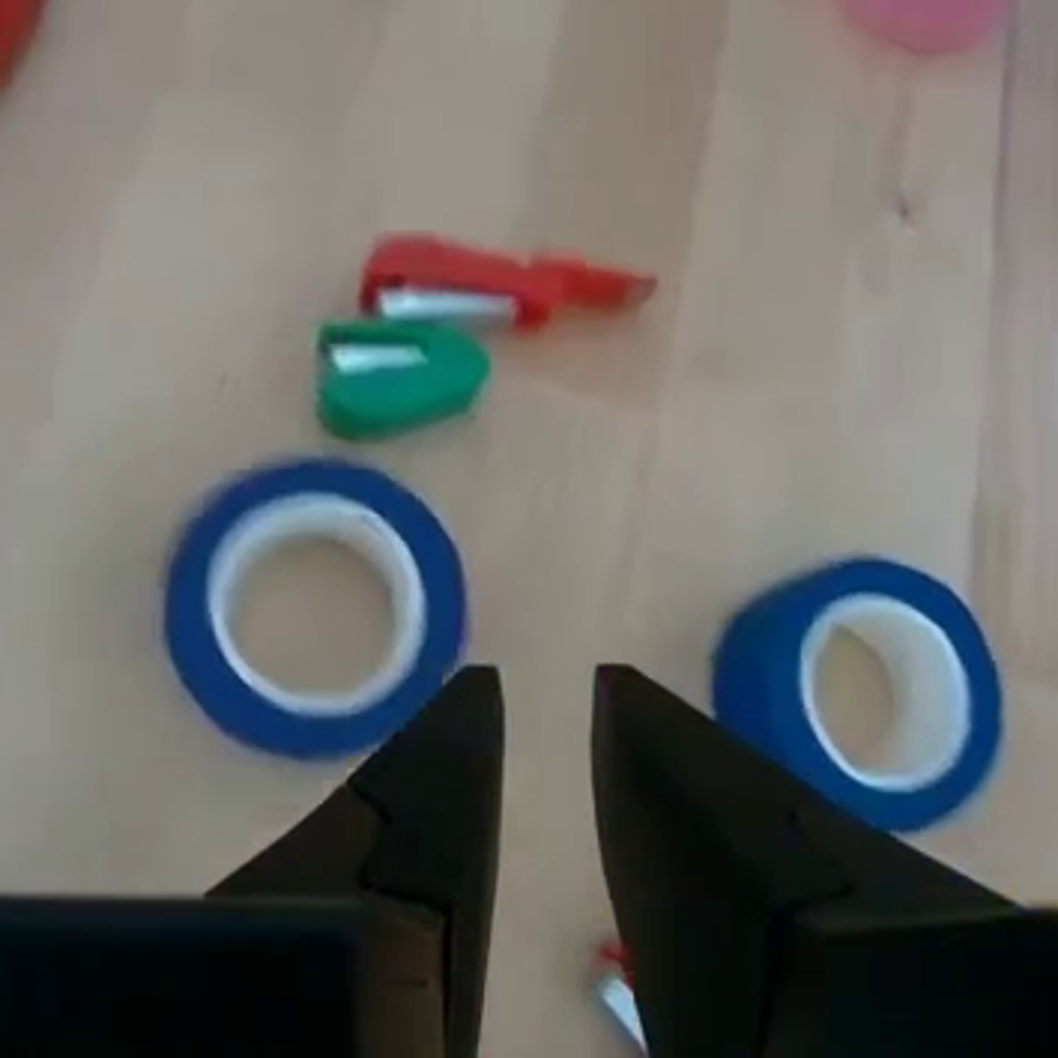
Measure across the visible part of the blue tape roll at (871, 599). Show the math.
Real span ~ 6.6 cm
Edges: (756, 601), (992, 765)
Span in pixels = sqrt((992 - 756)**2 + (765 - 601)**2) = 287 px
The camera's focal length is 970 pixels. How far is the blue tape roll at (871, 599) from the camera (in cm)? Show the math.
Depth = focal length * real span / span in pixels = 970 * 6.6 / 287 = 22.3 cm
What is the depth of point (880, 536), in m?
0.261
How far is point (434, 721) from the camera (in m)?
0.088
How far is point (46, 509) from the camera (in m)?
0.215
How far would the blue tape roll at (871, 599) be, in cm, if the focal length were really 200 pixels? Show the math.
Depth = focal length * real span / span in pixels = 200 * 6.6 / 287 = 4.6 cm
